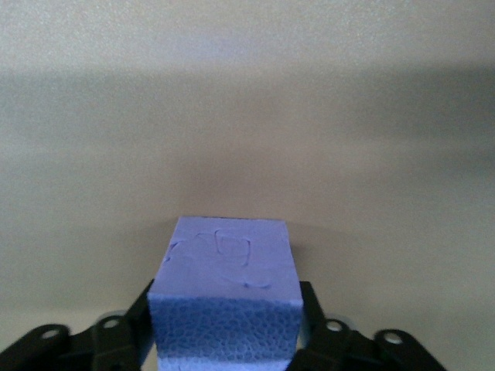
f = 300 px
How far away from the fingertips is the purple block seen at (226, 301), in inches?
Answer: The purple block seen at (226, 301) is 2.2 in away.
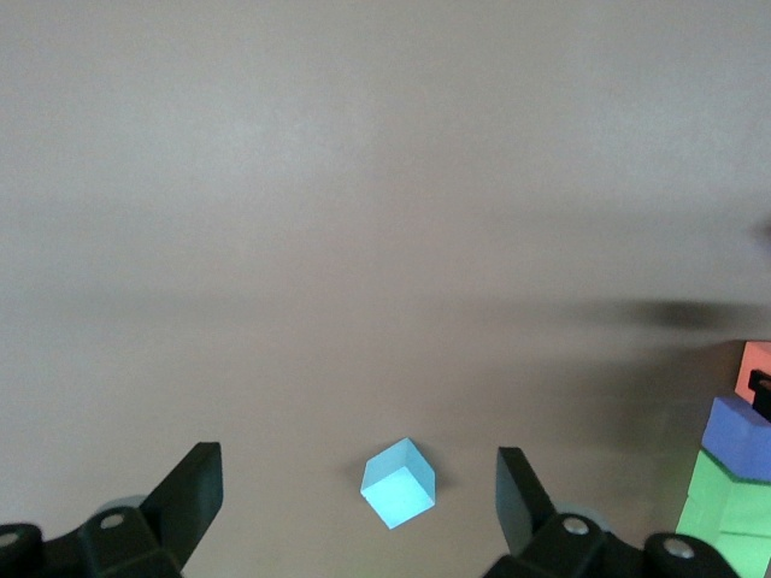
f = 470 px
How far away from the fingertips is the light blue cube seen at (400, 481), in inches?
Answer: The light blue cube seen at (400, 481) is 14.6 in away.
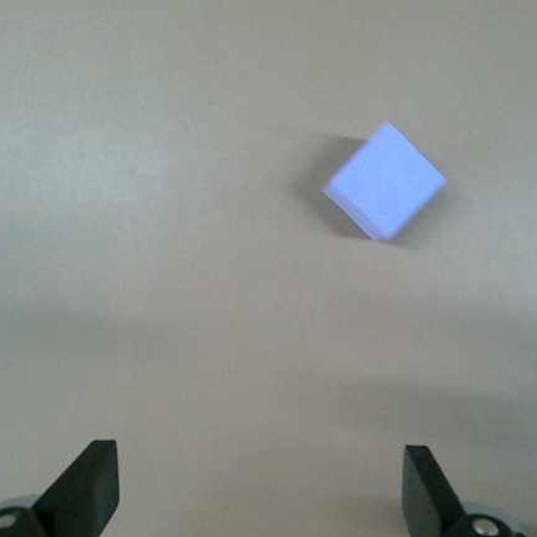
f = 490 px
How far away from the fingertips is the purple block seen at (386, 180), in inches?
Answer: The purple block seen at (386, 180) is 9.5 in away.
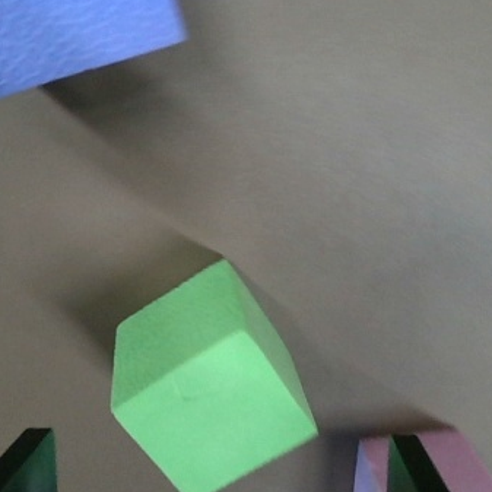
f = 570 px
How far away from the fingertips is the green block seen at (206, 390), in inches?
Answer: The green block seen at (206, 390) is 1.9 in away.
